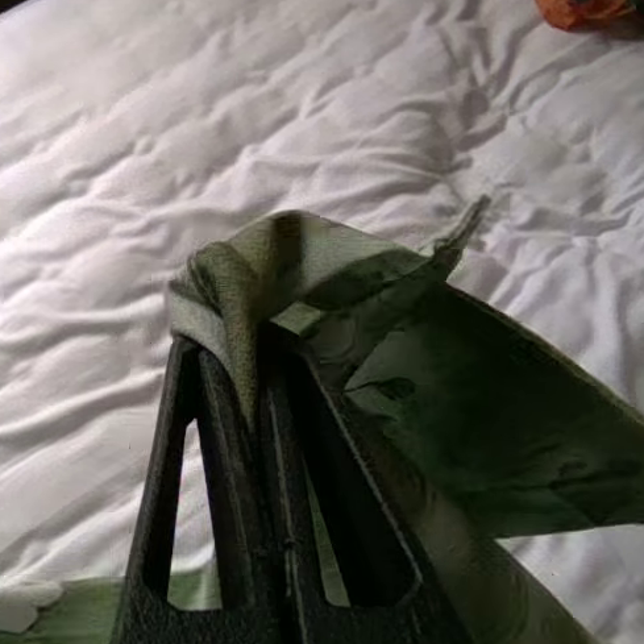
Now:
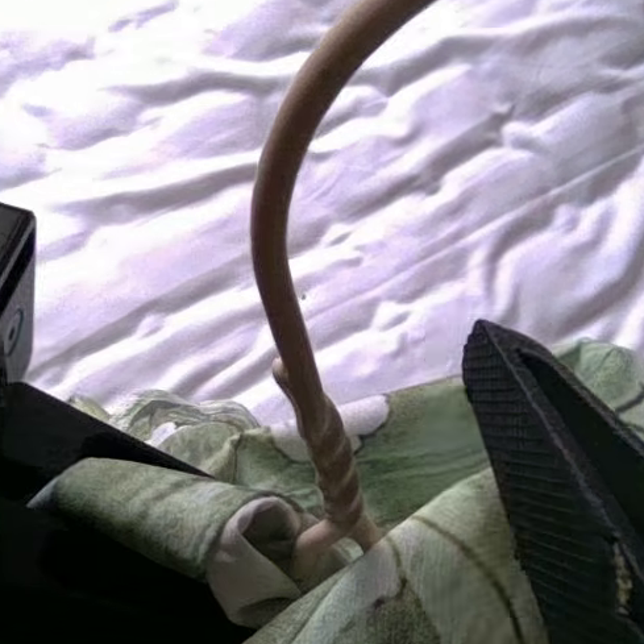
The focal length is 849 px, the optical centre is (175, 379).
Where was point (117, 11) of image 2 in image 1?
out of view
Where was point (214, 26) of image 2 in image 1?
[71, 286]
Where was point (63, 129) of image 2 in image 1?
out of view
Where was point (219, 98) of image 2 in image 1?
[80, 342]
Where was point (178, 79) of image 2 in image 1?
[41, 333]
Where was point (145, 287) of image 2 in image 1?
[23, 519]
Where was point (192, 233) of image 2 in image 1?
[65, 463]
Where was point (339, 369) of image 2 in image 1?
hidden
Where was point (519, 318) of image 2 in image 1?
hidden
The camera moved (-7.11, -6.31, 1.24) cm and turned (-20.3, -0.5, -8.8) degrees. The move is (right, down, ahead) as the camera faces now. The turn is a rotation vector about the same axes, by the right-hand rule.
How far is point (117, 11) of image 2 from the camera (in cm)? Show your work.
Match in image 1: out of view, so can't triangulate
Estimated depth ~ 57.8 cm
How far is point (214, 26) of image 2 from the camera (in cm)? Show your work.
Match in image 1: (71, 286)
Lens distortion: small
With the camera's turn undone = (71, 286) rotated by (20.3, 0.5, 8.8) degrees = (109, -61)
Shift in x = 109 - 214 = -105 px
Pixels from centre = 109 - 175 = -66 px
Depth = (focal length * move right - pixels from centre * move ahead) / shift = (849 * (-7.11) - (-66) * 1.24) / (-105) = (-6036.39 - (-81.84)) / (-105) = -5954.55 / (-105) = 56.7 cm
